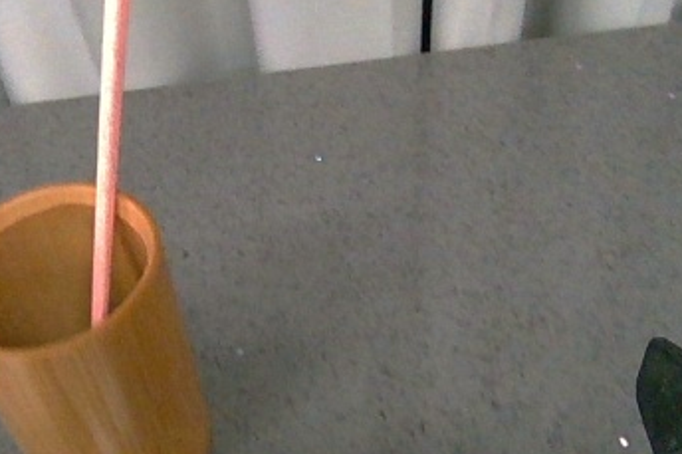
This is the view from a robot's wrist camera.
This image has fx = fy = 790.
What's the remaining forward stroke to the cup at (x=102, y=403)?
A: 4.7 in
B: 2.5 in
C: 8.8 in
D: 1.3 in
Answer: A
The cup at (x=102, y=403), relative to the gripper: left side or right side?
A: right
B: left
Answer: B
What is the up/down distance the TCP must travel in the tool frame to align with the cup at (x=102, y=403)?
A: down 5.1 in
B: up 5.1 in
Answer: A
